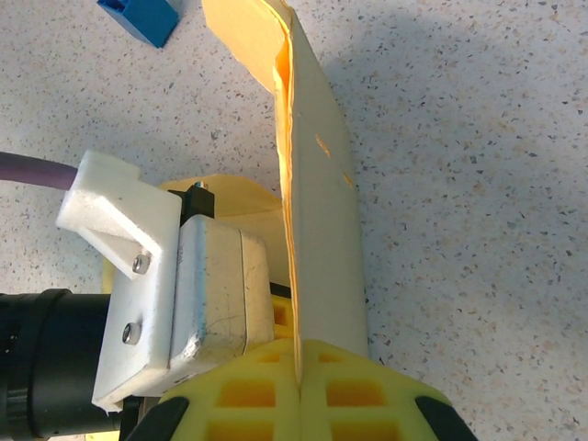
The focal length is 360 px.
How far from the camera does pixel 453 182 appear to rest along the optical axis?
0.646 feet

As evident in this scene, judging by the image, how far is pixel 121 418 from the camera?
5.01 inches

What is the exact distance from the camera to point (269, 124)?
242 millimetres

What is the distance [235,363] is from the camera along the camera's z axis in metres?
0.076

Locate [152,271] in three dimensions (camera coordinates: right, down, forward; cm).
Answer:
(-4.2, 1.4, 10.7)

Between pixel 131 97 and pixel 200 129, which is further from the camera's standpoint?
pixel 131 97

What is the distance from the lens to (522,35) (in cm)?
20.1

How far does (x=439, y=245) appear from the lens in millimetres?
192

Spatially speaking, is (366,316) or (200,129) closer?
(366,316)

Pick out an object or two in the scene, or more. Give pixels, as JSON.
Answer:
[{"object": "box", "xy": [322, 211]}]

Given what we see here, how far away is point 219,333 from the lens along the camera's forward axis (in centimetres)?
9.5

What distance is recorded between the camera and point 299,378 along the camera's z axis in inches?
2.73

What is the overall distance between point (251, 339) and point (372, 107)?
169 mm

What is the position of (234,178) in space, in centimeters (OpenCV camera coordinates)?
(-3.8, -2.8, 22.4)

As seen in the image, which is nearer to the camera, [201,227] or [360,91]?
[201,227]

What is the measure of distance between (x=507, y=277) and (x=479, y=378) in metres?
0.051

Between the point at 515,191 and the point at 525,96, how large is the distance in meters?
0.054

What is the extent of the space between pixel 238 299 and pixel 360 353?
3.57 inches
